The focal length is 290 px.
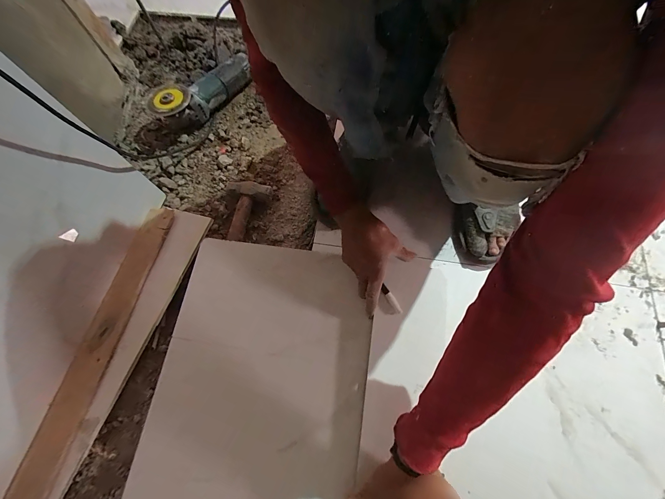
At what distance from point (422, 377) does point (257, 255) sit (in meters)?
0.349

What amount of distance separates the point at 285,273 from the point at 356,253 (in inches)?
6.06

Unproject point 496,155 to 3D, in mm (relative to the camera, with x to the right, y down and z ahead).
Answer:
(117, -67, 205)

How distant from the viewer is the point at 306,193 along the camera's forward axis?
63.0 cm

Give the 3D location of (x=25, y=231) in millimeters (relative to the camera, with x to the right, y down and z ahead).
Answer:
(-441, -26, 414)

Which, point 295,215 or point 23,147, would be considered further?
point 295,215

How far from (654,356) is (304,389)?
0.574m

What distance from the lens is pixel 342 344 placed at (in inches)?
18.95

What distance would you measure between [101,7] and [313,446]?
109.5cm

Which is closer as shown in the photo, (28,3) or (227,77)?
(28,3)

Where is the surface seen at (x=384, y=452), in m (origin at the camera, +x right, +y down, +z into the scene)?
(0.072, 0.284, 0.402)

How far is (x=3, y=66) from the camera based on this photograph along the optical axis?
325 mm

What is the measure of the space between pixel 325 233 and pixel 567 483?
0.523 meters

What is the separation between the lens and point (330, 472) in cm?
41.1

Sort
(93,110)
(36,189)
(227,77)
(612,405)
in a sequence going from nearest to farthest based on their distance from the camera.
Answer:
(36,189), (612,405), (93,110), (227,77)

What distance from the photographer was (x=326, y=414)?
1.460 ft

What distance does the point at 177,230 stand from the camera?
0.578 m

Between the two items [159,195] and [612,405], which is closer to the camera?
[612,405]

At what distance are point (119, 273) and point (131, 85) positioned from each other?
17.36 inches

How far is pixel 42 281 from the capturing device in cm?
43.3

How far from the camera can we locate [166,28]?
0.741 m

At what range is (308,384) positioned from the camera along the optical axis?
47.5 cm

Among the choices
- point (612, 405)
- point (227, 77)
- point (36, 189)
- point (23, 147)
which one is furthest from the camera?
point (227, 77)
